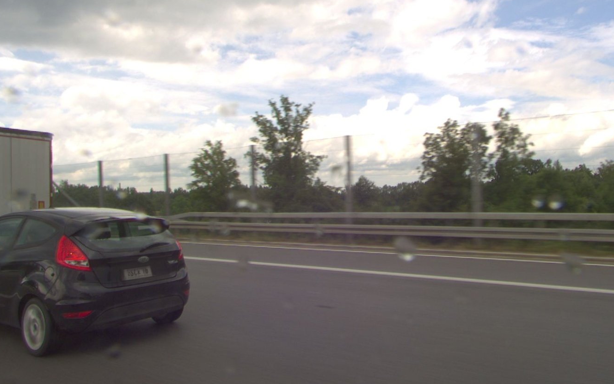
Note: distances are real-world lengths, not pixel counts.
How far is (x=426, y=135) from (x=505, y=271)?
4081cm

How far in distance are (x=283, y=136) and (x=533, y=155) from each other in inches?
951

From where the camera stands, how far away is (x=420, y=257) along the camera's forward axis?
1268 cm

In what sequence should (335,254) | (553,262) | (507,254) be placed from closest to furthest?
1. (553,262)
2. (507,254)
3. (335,254)

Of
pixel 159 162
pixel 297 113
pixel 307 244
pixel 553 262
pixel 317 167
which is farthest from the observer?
pixel 297 113

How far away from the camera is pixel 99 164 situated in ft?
90.5

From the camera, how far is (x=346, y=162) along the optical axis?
1770 centimetres

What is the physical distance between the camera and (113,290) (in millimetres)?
3918

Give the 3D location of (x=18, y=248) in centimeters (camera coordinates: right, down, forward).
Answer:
(-320, 60, 527)

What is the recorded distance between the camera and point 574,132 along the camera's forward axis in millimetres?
12936

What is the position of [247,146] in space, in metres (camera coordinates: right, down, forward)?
(-2.67, -1.96, 20.86)

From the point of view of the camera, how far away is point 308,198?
44.8 meters

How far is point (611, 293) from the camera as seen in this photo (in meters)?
7.13

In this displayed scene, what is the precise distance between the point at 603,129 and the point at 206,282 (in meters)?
12.8

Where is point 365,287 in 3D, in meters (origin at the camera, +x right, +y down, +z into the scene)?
(1.07, 1.68, 8.21)

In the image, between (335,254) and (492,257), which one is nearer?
(492,257)

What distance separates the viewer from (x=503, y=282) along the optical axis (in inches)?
329

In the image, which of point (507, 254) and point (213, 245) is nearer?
point (507, 254)

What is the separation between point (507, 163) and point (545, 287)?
39013mm

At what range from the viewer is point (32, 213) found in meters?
15.3

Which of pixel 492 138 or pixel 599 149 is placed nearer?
pixel 599 149

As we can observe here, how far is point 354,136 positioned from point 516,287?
420 inches

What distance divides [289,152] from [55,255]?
36.0 metres
